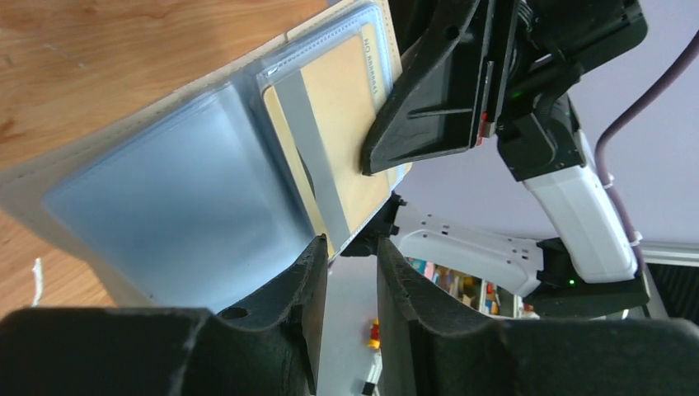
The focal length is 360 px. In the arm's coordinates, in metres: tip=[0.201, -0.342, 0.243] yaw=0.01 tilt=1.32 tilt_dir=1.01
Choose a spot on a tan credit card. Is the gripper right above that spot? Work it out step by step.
Tan credit card: pixel (324, 101)
Going straight down, the gripper lands at: (51, 231)
Gap right in the image: about -0.018 m (as if seen from straight overhead; perspective puts the point's pixel right of the landing spot)
Gap up in the image: about 0.055 m
Image right, in the arm's axes = (cos(yaw), sin(yaw)) = (cos(0.01), sin(0.01)) = (1.000, 0.010)
Image up, in the arm's axes = (-sin(yaw), cos(yaw)) = (-0.010, 1.000)
Move = gap right * image right + gap up * image up = -0.018 * (1.000, 0.010) + 0.055 * (-0.010, 1.000) = (-0.019, 0.055) m
Goal = tip + move = (0.201, -0.342) + (-0.019, 0.055) = (0.182, -0.287) m
Length of the move = sqrt((-0.019)^2 + 0.055^2) = 0.058 m
Lined up (within 0.02 m)? 0.058 >= 0.02, so no
